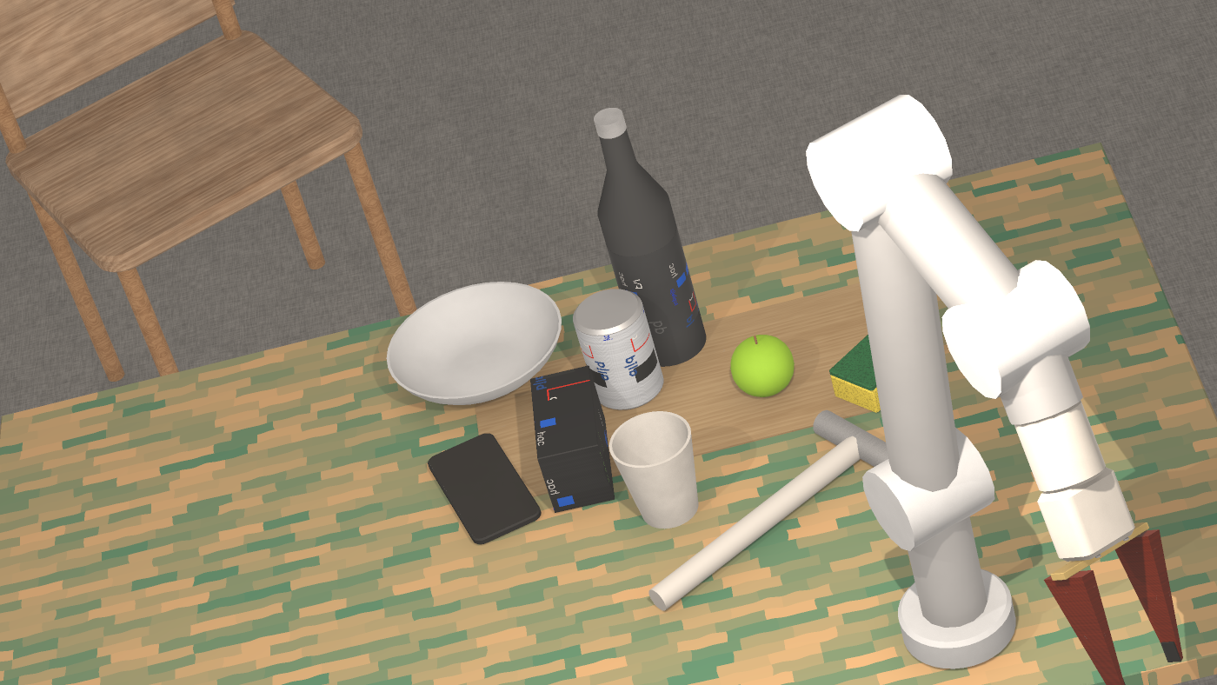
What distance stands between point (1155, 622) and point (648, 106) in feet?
9.00

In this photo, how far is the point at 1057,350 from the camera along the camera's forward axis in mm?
2385

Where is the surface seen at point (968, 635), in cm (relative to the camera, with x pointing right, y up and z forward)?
(32.7, -26.7, 273.6)

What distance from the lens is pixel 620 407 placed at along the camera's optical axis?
314.3cm

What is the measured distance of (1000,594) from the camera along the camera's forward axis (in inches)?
108.99

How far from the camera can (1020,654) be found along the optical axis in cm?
275.3

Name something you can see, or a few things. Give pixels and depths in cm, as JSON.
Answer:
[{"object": "bottle", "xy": [647, 245], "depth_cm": 309.1}, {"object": "box", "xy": [571, 439], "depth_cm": 301.4}]

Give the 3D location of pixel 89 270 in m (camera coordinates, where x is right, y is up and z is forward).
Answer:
(-0.881, 0.122, 5.108)

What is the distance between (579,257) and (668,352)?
1.65m

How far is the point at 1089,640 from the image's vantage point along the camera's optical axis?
2.42m

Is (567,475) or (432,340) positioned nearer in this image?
(567,475)

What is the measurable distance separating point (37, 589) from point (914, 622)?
37.66 inches

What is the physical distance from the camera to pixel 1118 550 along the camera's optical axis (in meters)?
2.46

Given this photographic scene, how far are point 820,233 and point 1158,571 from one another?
95.0cm

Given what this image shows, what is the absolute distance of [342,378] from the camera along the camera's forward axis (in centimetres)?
330.6

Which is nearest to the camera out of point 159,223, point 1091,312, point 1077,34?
point 1091,312

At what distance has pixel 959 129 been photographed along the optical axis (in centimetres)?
484.9

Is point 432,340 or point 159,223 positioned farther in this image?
point 159,223
